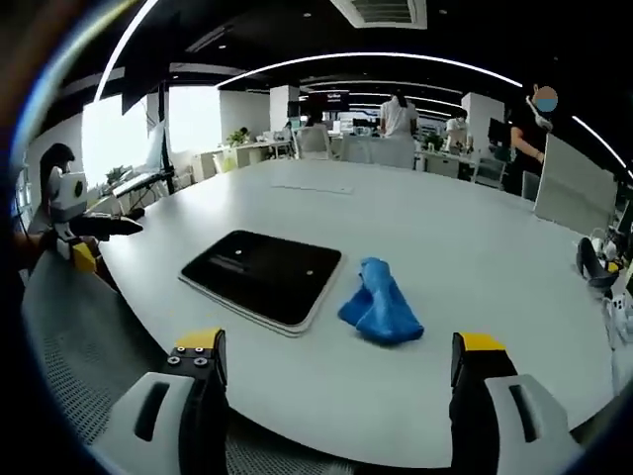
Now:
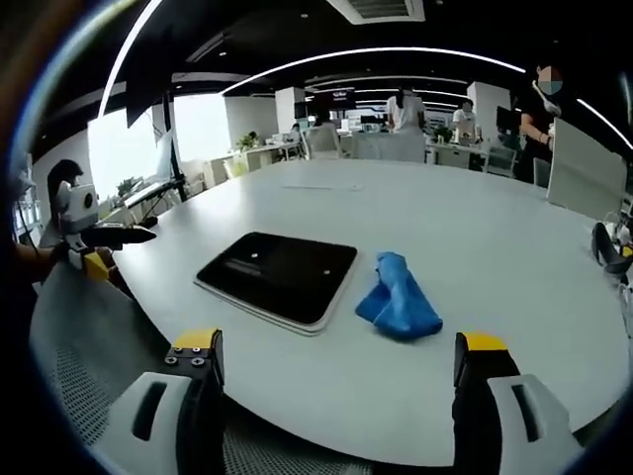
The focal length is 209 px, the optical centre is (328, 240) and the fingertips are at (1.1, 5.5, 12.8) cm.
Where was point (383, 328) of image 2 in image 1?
[365, 332]
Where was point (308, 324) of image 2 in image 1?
[290, 325]
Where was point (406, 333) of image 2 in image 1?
[389, 338]
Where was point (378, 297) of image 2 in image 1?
[360, 301]
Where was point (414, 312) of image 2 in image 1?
[396, 317]
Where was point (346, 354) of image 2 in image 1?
[329, 356]
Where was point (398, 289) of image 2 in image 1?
[381, 295]
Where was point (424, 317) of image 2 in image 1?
[406, 323]
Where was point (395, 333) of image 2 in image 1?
[377, 338]
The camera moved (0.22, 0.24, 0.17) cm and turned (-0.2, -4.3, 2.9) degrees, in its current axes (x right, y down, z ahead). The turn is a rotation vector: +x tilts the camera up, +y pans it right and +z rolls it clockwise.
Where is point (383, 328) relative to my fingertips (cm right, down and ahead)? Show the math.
Same point in image 1: (365, 332)
Lens distortion: small
Corrected for the turn = (365, 332) rotated by (0.2, 4.3, -2.9) degrees = (386, 330)
Parallax in x = 386 − 383 = 3 px, too small to triangulate
Depth ≈ 18.7 cm
Right of the camera ≈ 5.3 cm
Down from the camera ≈ 8.5 cm
From the fingertips = (right, down, depth) − fingertips = (5.3, 8.5, 18.7) − (1.1, 5.5, 12.8) = (4.2, 3.0, 5.9) cm
Would closing now pinch that exact spot? no
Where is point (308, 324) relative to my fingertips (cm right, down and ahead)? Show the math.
Same point in image 1: (290, 325)
Lens distortion: small
Corrected for the turn = (290, 325) rotated by (0.2, 4.3, -2.9) degrees = (310, 325)
Parallax in x = 310 − 308 = 2 px, too small to triangulate
Depth ≈ 20.5 cm
Right of the camera ≈ -2.2 cm
Down from the camera ≈ 8.7 cm
From the fingertips = (right, down, depth) − fingertips = (-2.2, 8.7, 20.5) − (1.1, 5.5, 12.8) = (-3.3, 3.2, 7.7) cm
Would closing now pinch that exact spot? no
